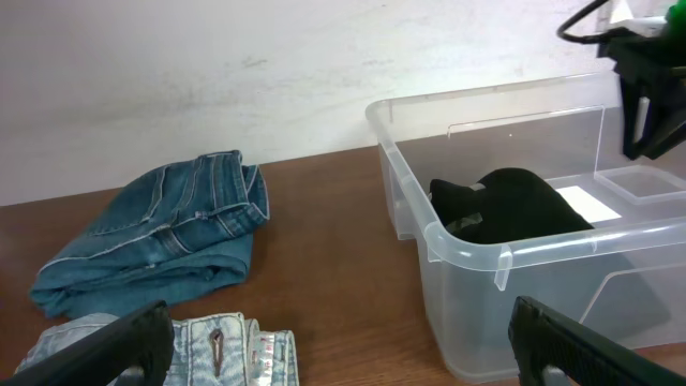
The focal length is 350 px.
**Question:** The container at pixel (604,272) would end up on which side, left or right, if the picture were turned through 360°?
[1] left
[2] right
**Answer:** 2

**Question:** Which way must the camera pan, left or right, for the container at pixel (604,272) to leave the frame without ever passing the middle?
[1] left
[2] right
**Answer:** 1

